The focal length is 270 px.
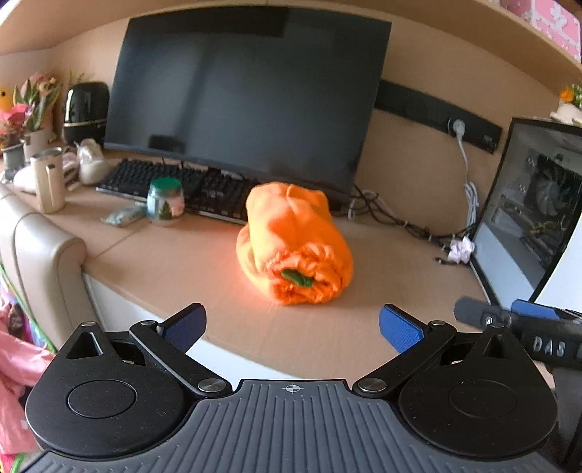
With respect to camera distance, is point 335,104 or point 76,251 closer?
point 76,251

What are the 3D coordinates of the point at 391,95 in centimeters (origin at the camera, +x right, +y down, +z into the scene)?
(24.4, -36.8, 57.2)

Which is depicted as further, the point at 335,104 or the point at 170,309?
the point at 335,104

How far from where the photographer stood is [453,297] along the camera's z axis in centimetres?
47.0

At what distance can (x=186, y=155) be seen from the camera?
22.97 inches

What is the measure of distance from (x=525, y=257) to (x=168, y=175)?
0.849 m

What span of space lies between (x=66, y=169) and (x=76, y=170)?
0.037 metres

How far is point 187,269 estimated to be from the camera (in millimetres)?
401

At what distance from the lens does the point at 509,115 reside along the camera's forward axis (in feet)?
1.672

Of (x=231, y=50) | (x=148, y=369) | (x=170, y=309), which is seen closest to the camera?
(x=148, y=369)

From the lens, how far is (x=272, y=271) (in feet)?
1.187

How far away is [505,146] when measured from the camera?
1.677ft

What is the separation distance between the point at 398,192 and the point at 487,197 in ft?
0.915

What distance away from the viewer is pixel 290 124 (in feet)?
1.633

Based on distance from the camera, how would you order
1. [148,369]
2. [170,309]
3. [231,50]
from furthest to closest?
[231,50] > [170,309] > [148,369]

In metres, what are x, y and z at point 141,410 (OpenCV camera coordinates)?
(-0.035, 0.039, 0.047)

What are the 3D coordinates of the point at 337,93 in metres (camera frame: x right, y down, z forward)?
(0.085, -0.290, 0.464)

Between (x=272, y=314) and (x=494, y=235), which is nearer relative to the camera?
(x=272, y=314)

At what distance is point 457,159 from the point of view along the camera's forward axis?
0.613 m

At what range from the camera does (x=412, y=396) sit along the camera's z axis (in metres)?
0.056

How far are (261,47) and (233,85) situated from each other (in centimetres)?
10.3

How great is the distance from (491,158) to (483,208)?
14.8 cm

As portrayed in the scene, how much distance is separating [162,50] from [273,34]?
294 millimetres
